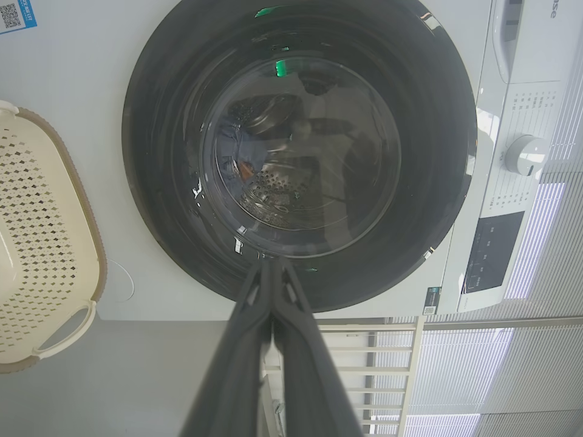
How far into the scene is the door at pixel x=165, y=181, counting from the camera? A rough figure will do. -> About 38 cm.
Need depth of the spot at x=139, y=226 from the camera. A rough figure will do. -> About 45 cm.
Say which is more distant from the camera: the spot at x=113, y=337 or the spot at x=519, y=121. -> The spot at x=113, y=337.
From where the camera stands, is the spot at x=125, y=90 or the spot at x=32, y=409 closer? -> The spot at x=125, y=90.
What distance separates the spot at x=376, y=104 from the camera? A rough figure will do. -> About 37 cm.
